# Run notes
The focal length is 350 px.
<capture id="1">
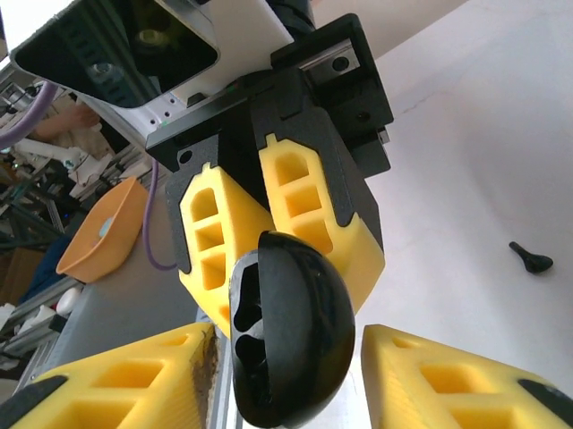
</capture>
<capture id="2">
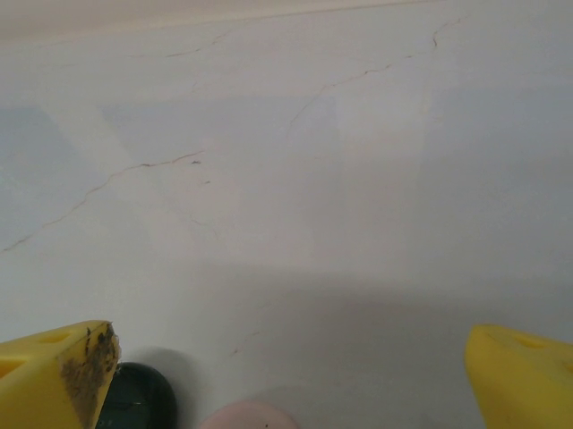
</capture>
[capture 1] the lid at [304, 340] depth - 0.073 metres
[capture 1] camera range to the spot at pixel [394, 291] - 0.302 metres
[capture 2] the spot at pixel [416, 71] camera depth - 0.276 metres
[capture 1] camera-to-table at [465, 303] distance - 0.259 metres
